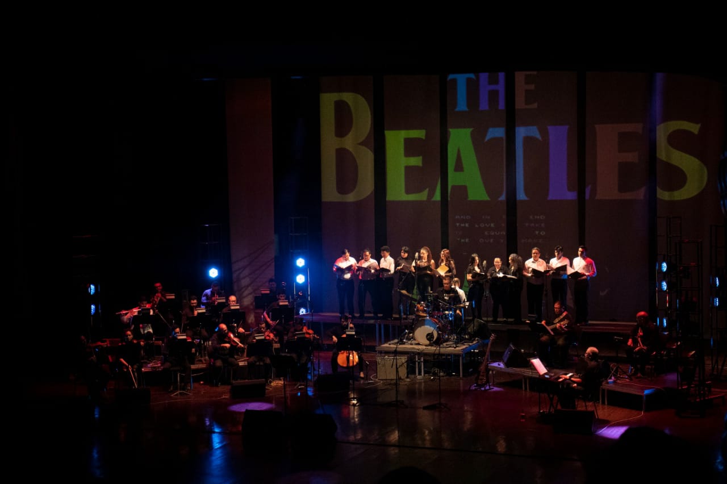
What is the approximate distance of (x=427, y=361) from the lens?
1588 centimetres

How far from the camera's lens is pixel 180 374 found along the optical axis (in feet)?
48.8

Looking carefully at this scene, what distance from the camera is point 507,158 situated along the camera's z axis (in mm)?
19141

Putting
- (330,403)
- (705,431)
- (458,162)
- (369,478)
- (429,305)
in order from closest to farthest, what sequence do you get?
(369,478) → (705,431) → (330,403) → (429,305) → (458,162)

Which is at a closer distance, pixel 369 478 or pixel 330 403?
pixel 369 478

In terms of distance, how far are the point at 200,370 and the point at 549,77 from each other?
11468mm

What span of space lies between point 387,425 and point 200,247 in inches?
366

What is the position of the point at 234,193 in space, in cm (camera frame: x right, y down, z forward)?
(-352, -133, 1959)

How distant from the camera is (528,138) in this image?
19000 millimetres

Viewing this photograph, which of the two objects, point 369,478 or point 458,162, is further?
point 458,162

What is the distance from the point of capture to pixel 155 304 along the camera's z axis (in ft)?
53.7

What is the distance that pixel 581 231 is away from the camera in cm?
1862

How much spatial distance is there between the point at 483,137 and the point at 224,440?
37.5 feet

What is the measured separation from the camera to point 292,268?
19312 millimetres

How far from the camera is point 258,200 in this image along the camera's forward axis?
19516 millimetres

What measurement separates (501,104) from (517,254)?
13.2 ft

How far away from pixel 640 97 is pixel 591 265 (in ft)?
15.8

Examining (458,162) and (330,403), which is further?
(458,162)

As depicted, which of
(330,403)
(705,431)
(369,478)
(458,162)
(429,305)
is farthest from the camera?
(458,162)

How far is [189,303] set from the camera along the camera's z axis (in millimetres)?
17016

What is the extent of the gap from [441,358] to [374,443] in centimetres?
499

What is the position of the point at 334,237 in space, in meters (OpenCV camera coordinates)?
(-0.81, -0.13, 19.75)

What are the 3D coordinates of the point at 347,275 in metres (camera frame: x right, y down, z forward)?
(-0.40, 0.84, 17.84)
